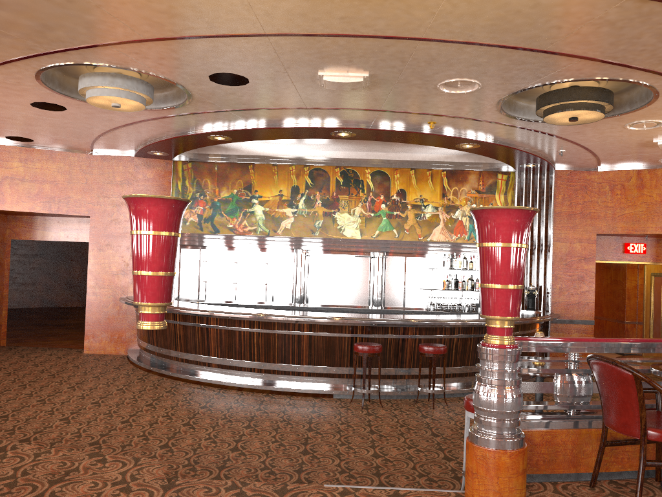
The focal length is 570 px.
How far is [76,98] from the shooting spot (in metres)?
6.95

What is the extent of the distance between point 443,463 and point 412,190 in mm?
6263

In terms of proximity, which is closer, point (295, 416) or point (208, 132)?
point (295, 416)

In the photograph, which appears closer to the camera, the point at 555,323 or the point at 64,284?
the point at 555,323

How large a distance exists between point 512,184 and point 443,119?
369cm

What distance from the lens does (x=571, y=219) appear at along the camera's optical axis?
33.1 feet

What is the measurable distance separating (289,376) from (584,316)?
18.3ft

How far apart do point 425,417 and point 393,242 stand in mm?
4357

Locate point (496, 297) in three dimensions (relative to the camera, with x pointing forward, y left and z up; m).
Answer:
(3.15, -0.91, -0.22)

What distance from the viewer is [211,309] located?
7808mm

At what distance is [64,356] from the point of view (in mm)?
9849

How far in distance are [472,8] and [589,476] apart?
3306 millimetres

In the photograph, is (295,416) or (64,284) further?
(64,284)

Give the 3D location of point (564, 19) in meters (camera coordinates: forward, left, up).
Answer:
(4.35, -1.77, 1.79)

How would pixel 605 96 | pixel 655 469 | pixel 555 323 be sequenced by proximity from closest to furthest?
pixel 655 469 < pixel 605 96 < pixel 555 323

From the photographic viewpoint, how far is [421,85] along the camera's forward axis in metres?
5.98

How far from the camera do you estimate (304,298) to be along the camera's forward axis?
34.5 ft

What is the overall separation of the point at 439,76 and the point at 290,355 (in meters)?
3.97

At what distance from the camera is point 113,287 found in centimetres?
1024

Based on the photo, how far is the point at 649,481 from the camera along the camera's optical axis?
359cm

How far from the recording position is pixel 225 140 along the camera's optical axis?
28.5 feet

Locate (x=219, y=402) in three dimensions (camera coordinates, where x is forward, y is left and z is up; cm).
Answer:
(693, 135, -176)

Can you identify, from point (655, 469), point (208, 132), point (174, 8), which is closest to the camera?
point (655, 469)
